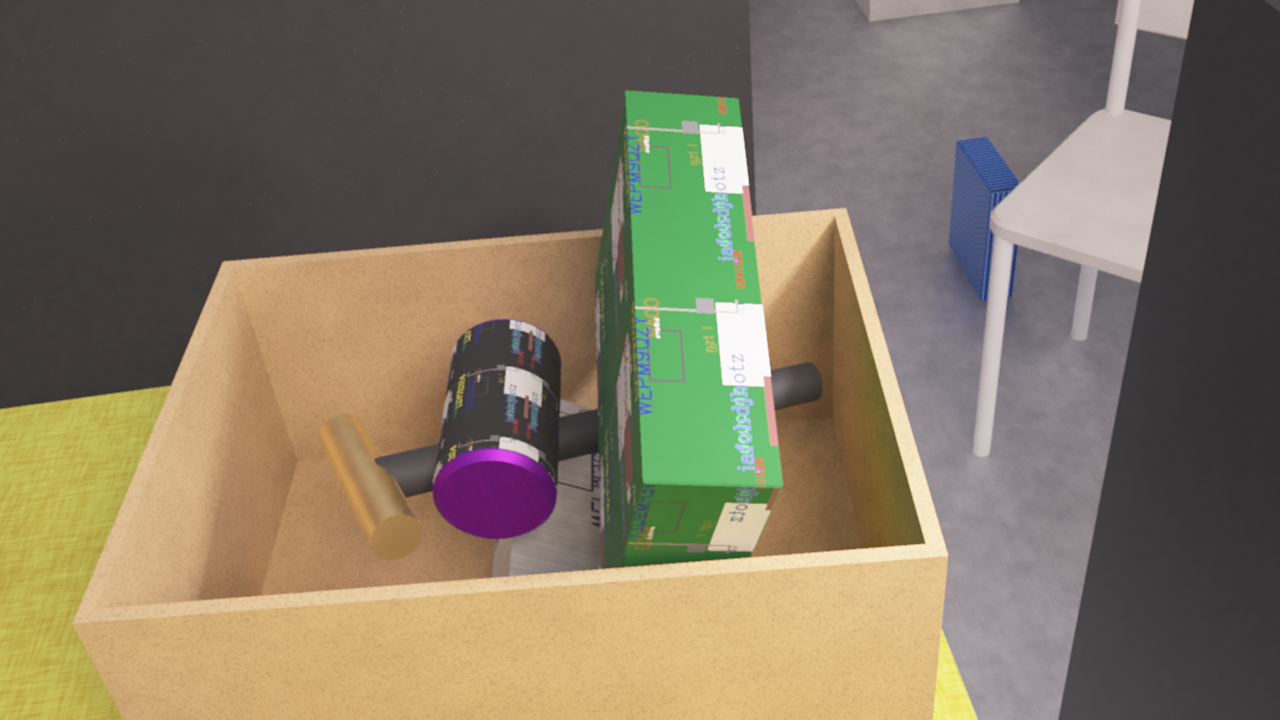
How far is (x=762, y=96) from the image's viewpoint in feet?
10.629

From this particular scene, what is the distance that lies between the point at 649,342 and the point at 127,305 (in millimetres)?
911

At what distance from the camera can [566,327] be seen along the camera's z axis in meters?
0.854

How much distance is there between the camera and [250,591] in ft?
2.631

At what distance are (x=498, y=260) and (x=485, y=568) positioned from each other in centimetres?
19.7

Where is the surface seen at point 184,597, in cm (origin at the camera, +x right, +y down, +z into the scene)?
(-24.8, 12.9, 69.9)

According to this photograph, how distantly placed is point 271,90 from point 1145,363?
818 millimetres

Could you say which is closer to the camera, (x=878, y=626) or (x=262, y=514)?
(x=878, y=626)

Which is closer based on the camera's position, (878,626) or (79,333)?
(878,626)

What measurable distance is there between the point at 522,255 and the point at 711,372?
0.923 ft

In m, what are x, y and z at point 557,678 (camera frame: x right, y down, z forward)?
(-0.040, 0.154, 0.621)

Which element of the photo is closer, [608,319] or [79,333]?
[608,319]

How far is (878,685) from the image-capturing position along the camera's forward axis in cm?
63.1

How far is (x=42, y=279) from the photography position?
4.211 ft

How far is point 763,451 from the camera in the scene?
54.8cm

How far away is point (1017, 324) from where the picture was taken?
2418mm

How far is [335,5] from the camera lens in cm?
115.1

